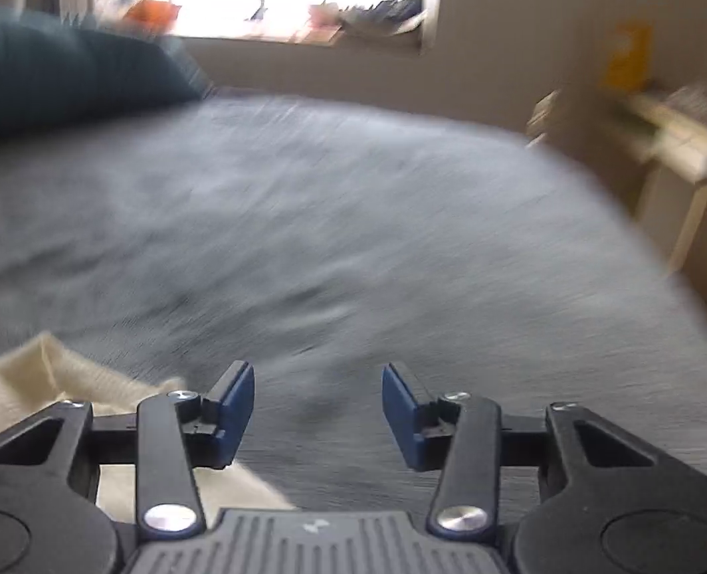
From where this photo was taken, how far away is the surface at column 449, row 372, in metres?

About 0.436 metres from the camera.

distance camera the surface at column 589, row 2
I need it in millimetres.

About 1499 millimetres.

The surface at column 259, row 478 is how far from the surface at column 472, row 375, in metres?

Somewhere around 0.213 metres.

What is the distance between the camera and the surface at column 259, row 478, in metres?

Maybe 0.315 metres.

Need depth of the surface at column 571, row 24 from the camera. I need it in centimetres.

154.9 centimetres or so.

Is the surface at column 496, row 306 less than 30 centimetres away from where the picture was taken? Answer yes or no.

No

